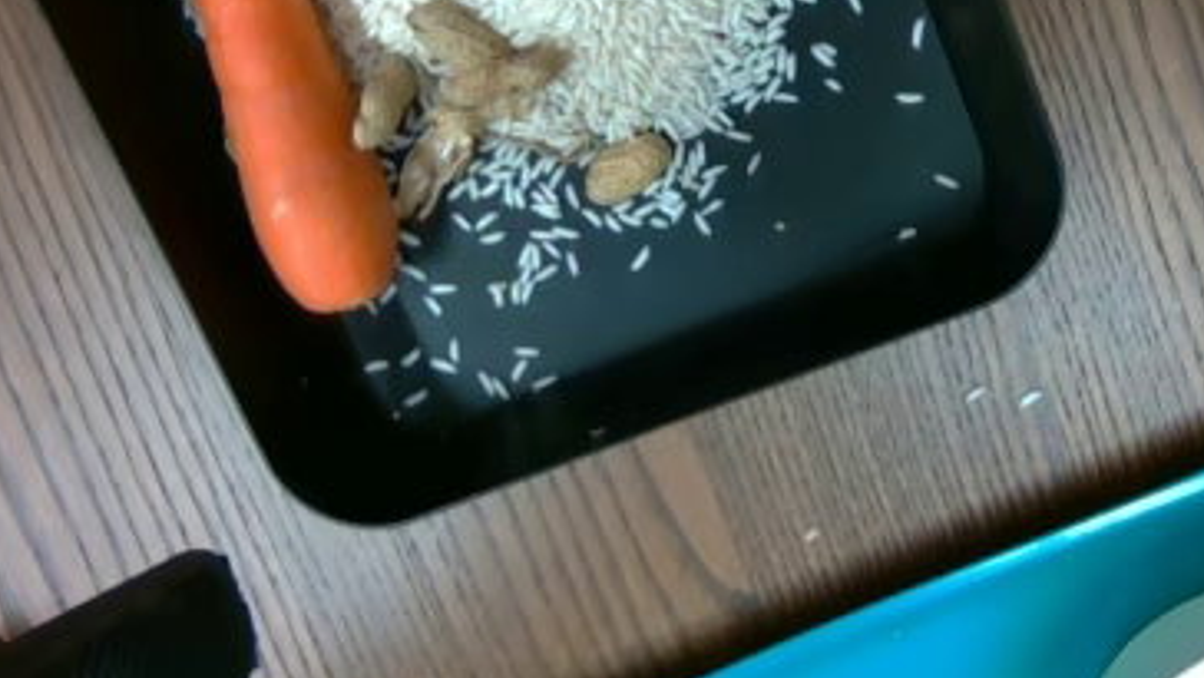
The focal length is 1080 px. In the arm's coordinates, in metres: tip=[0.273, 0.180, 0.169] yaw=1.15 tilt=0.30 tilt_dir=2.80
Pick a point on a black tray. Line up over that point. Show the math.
Black tray: at (762, 299)
Going straight down, the gripper lands at: (774, 264)
Offset right in the picture ≈ -0.003 m
Offset up in the picture ≈ -0.009 m
Picture right, in the arm's axes = (cos(yaw), sin(yaw)) = (cos(1.15), sin(1.15)) = (0.408, 0.913)
Picture up, in the arm's axes = (-sin(yaw), cos(yaw)) = (-0.913, 0.408)
Move = offset right × picture right + offset up × picture up = -0.003 × (0.408, 0.913) + (-0.009) × (-0.913, 0.408) = (0.007, -0.006) m
Target = tip + move = (0.273, 0.180) + (0.007, -0.006) = (0.280, 0.174) m
Length of the move = √(0.007² + (-0.006)²) = 0.009 m
Lined up already (within 0.02 m)? 0.009 < 0.02, so yes
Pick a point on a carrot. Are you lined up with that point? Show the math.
Carrot: at (312, 180)
Going straight down, the gripper lands at: (774, 264)
Offset right in the picture ≈ -0.103 m
Offset up in the picture ≈ 0.022 m
Picture right, in the arm's axes = (cos(yaw), sin(yaw)) = (cos(1.15), sin(1.15)) = (0.408, 0.913)
Picture up, in the arm's axes = (-sin(yaw), cos(yaw)) = (-0.913, 0.408)
Move = offset right × picture right + offset up × picture up = -0.103 × (0.408, 0.913) + 0.022 × (-0.913, 0.408) = (-0.062, -0.085) m
Target = tip + move = (0.273, 0.180) + (-0.062, -0.085) = (0.211, 0.095) m
Length of the move = √((-0.062)² + (-0.085)²) = 0.105 m
Lined up (within 0.02 m)? 0.105 ≥ 0.02, so no
